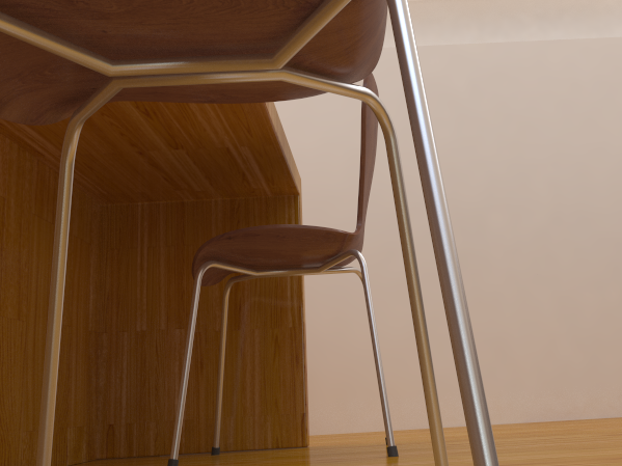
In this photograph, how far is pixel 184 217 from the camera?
213cm

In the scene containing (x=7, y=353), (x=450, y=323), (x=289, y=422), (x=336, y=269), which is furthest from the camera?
(x=289, y=422)

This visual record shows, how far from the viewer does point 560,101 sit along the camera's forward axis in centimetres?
290

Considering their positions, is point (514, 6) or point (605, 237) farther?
point (514, 6)

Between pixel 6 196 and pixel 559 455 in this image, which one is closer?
pixel 559 455

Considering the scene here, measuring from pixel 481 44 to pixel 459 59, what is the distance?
0.09 metres

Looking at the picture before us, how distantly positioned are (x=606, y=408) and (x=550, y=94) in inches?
39.1

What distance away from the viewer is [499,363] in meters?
2.77

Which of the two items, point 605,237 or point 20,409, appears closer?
point 20,409

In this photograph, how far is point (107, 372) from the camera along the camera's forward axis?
2.08m

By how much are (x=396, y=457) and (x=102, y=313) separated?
34.0 inches

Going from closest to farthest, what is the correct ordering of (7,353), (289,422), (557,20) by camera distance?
(7,353) → (289,422) → (557,20)

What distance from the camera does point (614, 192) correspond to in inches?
112

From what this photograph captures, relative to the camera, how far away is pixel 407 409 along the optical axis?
2.77 meters

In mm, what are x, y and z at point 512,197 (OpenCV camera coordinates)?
(633, -110, 2853)

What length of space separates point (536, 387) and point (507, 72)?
100 centimetres

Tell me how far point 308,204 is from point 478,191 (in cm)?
53

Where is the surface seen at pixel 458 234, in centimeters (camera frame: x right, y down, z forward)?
(46, 0, 285)

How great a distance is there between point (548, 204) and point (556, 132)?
0.79ft

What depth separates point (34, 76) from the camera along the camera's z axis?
73cm

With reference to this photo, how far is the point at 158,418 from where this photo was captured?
2.05 meters

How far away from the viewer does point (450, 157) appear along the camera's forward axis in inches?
114

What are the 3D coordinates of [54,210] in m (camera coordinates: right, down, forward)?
(-0.49, -0.05, 1.83)
